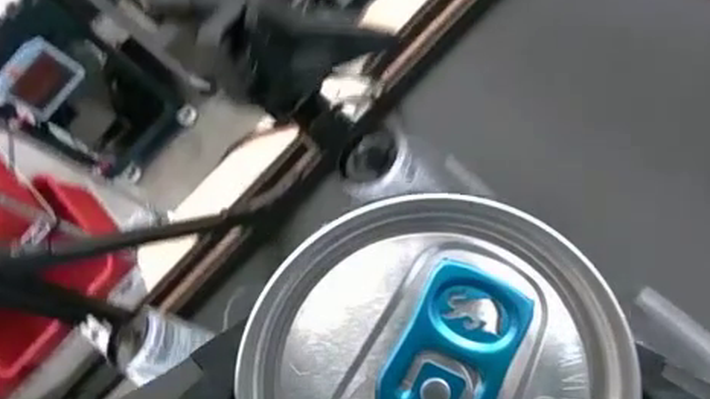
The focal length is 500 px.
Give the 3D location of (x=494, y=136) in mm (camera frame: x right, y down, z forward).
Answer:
(150, -67, 534)

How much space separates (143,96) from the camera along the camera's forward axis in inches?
111.27

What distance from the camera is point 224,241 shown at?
67.2cm

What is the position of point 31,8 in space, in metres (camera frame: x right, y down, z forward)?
(-1.522, -0.897, 2.393)

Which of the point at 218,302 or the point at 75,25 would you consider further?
the point at 75,25

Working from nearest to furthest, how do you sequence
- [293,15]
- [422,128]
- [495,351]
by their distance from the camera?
[495,351] → [293,15] → [422,128]

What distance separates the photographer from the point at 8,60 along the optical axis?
2434 millimetres

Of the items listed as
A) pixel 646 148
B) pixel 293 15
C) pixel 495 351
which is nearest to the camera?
pixel 495 351

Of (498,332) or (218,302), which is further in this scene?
(218,302)

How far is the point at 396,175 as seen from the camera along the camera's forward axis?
58.0 centimetres

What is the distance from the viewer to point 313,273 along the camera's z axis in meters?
0.08

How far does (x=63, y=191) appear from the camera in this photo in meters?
1.63

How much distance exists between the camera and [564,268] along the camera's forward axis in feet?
0.25

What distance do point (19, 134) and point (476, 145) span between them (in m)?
2.37

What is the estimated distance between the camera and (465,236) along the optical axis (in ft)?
0.26

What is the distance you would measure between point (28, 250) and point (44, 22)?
2.41 metres

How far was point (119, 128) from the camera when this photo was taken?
9.266 ft

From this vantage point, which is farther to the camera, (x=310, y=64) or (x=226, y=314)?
(x=226, y=314)

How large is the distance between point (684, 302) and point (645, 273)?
0.114 ft

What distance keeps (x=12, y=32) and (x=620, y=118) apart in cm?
277.6

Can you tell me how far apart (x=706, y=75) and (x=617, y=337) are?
48.0 cm

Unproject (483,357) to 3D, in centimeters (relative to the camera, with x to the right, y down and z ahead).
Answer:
(1.9, 2.3, 7.2)

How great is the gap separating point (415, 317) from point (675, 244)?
39.9cm
